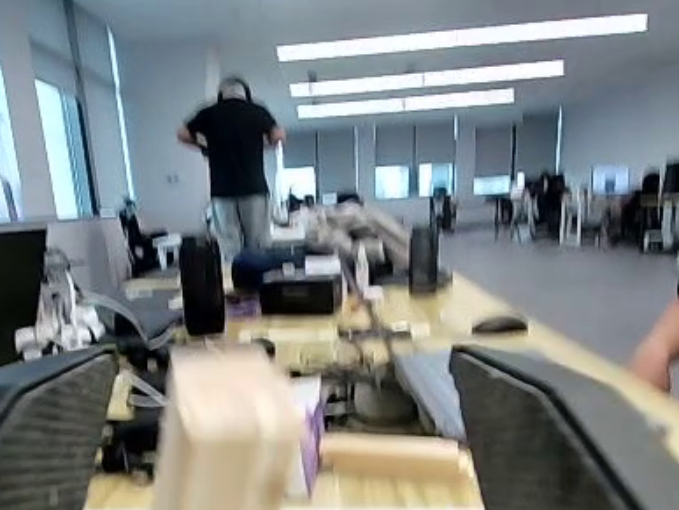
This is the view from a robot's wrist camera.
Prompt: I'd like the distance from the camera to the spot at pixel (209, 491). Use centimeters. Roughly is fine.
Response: 8

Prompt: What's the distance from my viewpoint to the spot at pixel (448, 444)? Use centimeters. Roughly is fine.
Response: 51

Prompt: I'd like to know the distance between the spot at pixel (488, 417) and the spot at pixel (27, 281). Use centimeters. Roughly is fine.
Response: 85

